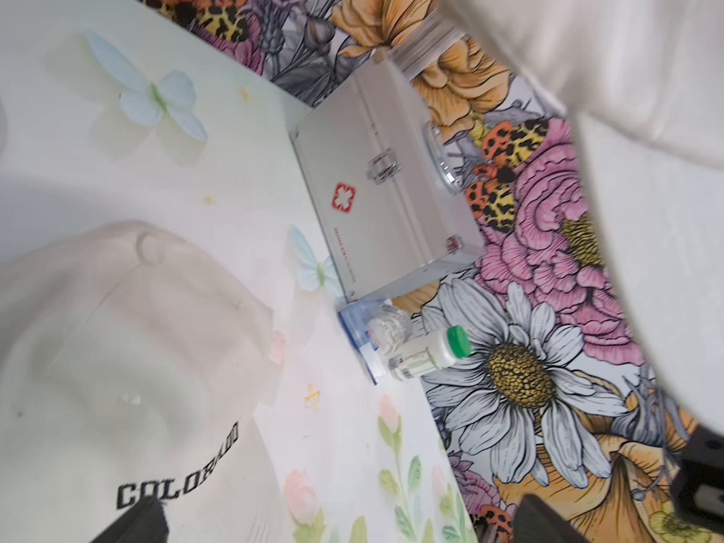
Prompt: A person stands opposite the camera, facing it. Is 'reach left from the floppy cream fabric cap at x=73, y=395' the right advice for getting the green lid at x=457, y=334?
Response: Yes

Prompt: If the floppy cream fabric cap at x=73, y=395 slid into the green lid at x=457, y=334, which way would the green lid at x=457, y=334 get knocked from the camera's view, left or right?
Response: Right

